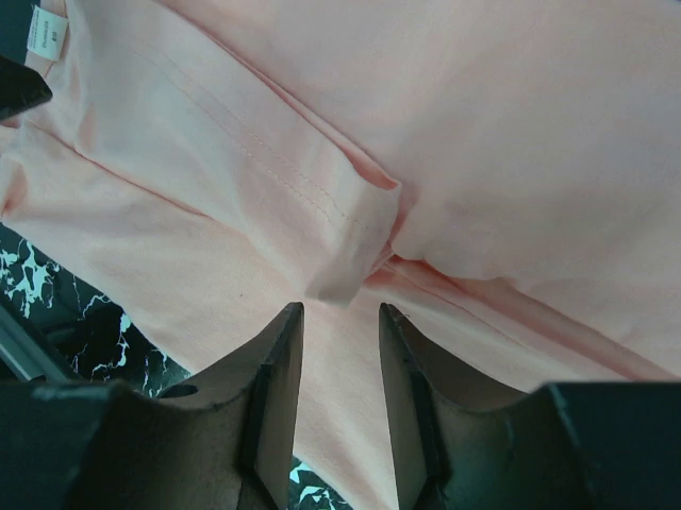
Would the left arm have the shorter reach to the white label at pixel 48,27, if arms stood at the photo's left and right edges?
Answer:
yes
If you push the white label at pixel 48,27 sideways from its right side, as seen from the camera, does it move toward the gripper or away from the gripper?
Answer:
away from the gripper
